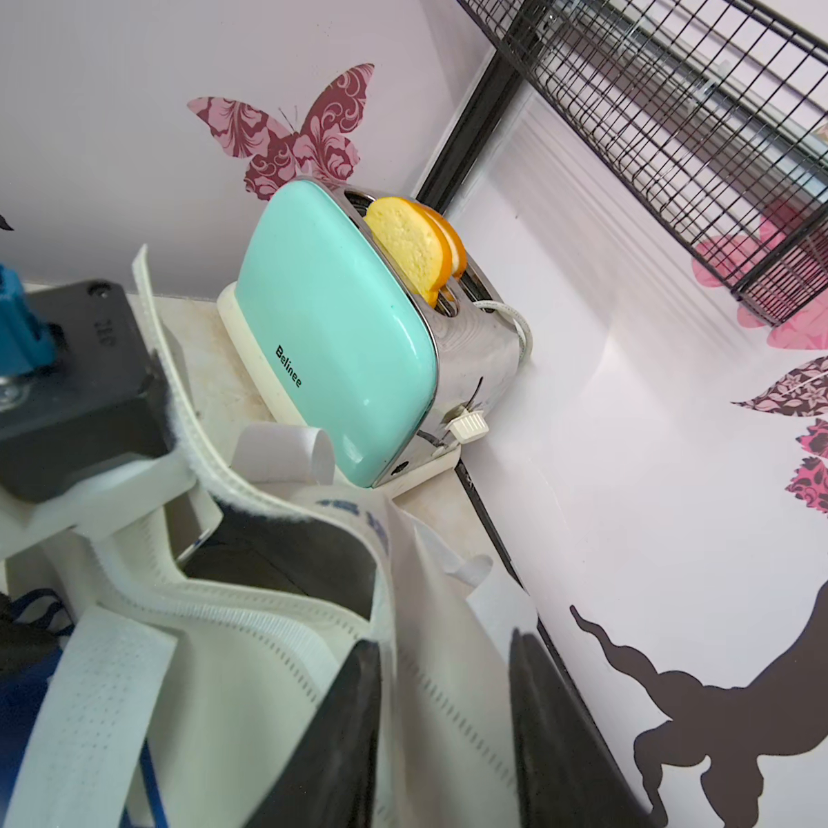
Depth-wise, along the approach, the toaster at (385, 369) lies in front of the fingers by 27.3 cm.
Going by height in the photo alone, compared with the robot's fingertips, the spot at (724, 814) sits lower.
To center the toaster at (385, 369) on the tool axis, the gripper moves 5.0 cm left and 5.6 cm down.
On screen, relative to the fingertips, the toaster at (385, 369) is higher.
